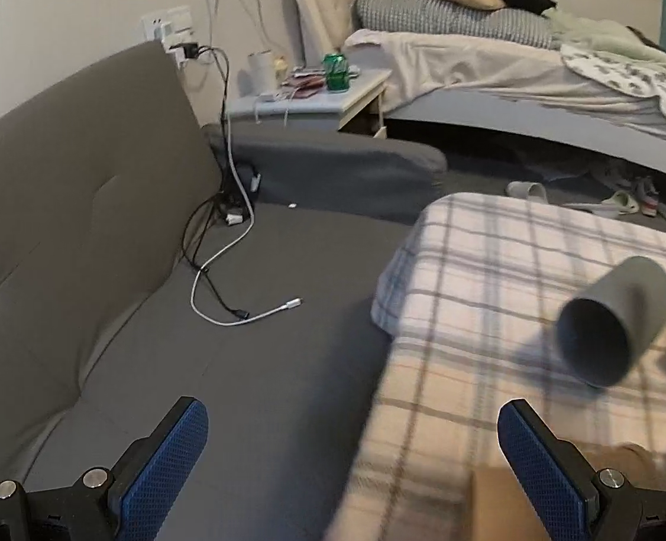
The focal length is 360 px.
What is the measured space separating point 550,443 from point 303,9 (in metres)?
1.496

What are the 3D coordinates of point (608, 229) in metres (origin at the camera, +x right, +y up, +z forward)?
(0.326, 0.057, 0.341)

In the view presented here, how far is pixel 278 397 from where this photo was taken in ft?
1.526

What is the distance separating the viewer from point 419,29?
3.968ft

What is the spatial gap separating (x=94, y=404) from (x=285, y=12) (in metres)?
1.386

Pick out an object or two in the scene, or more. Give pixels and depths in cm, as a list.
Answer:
- wall socket (169,28): 68.2 cm
- green can (336,71): 90.3 cm
- grey sofa (68,224): 49.3 cm
- plaid cushion (483,272): 31.2 cm
- white nightstand (329,101): 89.9 cm
- unmade bed (531,71): 103.7 cm

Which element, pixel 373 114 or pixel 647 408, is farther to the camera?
pixel 373 114

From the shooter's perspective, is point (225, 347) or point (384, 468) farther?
point (225, 347)

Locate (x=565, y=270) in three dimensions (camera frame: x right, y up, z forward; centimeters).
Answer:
(22.5, 0.4, 30.1)

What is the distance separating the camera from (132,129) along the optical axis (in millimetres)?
591

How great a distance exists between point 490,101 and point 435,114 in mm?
223

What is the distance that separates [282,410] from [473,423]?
30.1 centimetres

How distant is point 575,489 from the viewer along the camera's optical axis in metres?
0.055

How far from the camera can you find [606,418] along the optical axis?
18.8cm

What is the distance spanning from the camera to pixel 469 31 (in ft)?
3.744

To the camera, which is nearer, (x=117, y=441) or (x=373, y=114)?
(x=117, y=441)

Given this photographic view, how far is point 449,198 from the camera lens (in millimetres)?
408

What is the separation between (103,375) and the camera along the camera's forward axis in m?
0.519
